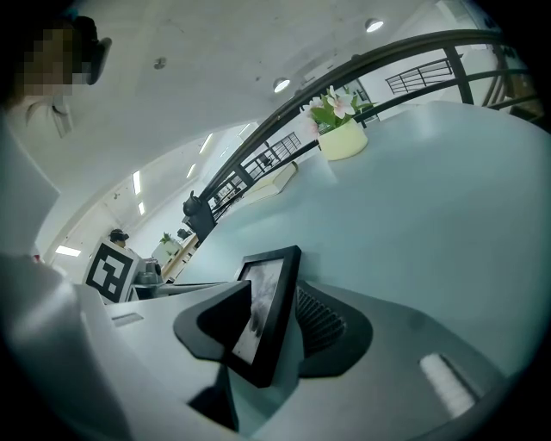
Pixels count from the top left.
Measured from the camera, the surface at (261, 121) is 3.857m away.
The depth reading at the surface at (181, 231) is 4.587m.
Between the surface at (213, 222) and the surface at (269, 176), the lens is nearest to the surface at (269, 176).
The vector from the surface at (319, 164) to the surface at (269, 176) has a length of 0.215m.
